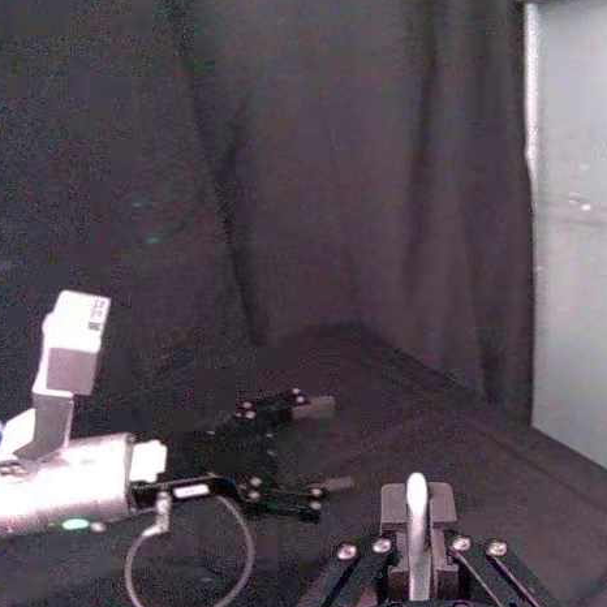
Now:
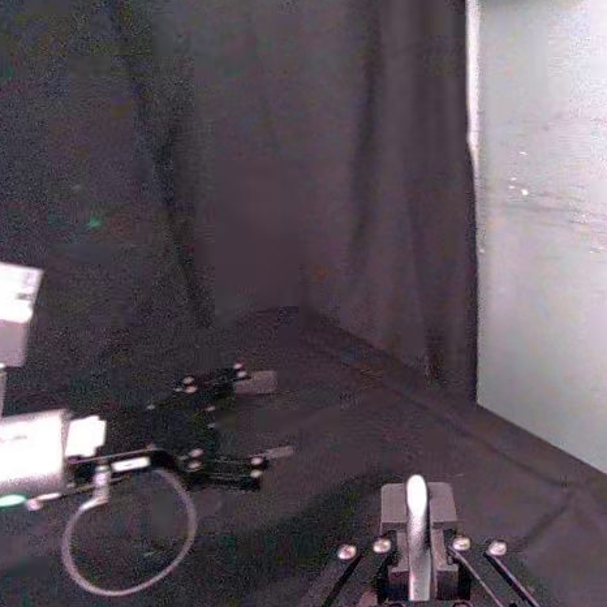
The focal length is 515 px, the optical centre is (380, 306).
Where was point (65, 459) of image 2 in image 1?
[128, 484]
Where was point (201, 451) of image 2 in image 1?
[259, 480]
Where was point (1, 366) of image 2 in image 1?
[72, 394]
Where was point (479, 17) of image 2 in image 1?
[540, 27]
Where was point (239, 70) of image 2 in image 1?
[296, 88]
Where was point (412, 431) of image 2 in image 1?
[472, 459]
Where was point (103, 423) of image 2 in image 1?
[164, 449]
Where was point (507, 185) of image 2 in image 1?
[567, 200]
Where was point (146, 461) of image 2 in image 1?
[206, 488]
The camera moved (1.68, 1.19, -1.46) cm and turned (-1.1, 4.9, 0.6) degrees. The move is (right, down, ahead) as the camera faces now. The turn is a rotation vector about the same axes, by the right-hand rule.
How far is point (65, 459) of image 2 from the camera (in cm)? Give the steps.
In image 1: (128, 484)
Lens distortion: small
With the camera's turn undone = (128, 484) rotated by (1.1, -4.9, -0.6) degrees = (75, 484)
Disparity in y = 484 - 459 = 25 px
Pixels from centre = 484 - 306 = 178 px
Depth = (focal length * move down - pixels from centre * move ahead) / disparity = (515 * 1.19 - 178 * (-1.46)) / 25 = (612.85 - (-259.88)) / 25 = 872.73 / 25 = 34.9 cm
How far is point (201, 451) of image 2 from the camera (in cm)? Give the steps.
In image 1: (259, 480)
Lens distortion: small
With the camera's turn undone = (259, 480) rotated by (1.1, -4.9, -0.6) degrees = (214, 475)
Disparity in y = 475 - 451 = 24 px
Pixels from centre = 475 - 306 = 169 px
Depth = (focal length * move down - pixels from centre * move ahead) / disparity = (515 * 1.19 - 169 * (-1.46)) / 24 = (612.85 - (-246.74)) / 24 = 859.59 / 24 = 35.8 cm
